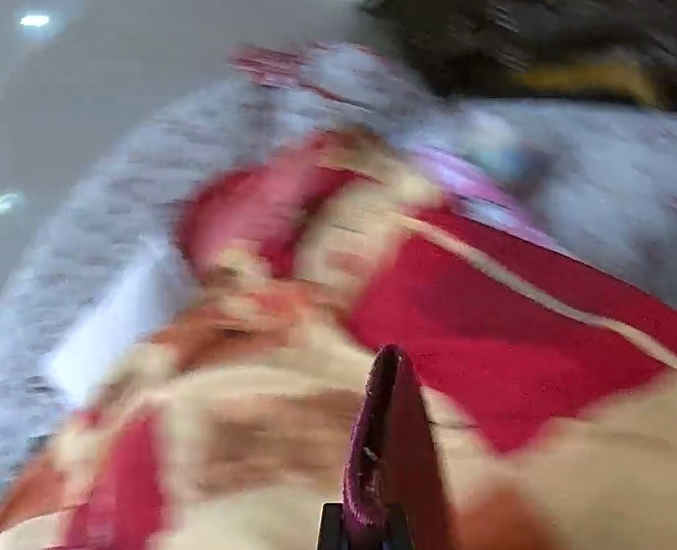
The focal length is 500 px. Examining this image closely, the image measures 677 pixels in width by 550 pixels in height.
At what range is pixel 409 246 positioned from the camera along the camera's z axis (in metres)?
0.46

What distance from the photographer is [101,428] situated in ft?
1.93

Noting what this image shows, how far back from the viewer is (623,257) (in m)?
0.39

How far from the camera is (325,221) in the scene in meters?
0.76

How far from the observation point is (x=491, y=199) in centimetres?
44.7

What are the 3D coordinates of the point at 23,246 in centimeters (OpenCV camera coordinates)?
(-87.6, -12.5, 120.9)

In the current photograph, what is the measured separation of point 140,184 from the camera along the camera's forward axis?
96.8cm

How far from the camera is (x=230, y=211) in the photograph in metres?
0.93

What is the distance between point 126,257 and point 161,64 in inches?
21.97

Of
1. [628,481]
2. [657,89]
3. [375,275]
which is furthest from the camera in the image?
[657,89]

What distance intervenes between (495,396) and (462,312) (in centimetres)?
11.4

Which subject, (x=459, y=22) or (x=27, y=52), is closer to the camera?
(x=459, y=22)

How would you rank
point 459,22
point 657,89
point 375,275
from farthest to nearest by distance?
1. point 459,22
2. point 657,89
3. point 375,275

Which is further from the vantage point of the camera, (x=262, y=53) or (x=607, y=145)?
(x=262, y=53)

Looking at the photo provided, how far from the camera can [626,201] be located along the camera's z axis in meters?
0.42

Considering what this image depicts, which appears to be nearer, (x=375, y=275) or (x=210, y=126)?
(x=375, y=275)

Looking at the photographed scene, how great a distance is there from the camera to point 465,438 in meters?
0.27

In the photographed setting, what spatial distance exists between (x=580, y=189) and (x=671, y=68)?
0.936 feet

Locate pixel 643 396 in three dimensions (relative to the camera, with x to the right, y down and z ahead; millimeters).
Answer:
(157, 55, 217)

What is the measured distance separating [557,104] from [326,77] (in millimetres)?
471

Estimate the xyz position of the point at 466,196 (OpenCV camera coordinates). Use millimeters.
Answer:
(118, -76, 454)

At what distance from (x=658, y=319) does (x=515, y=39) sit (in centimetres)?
70.5

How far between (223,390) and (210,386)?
0.058ft
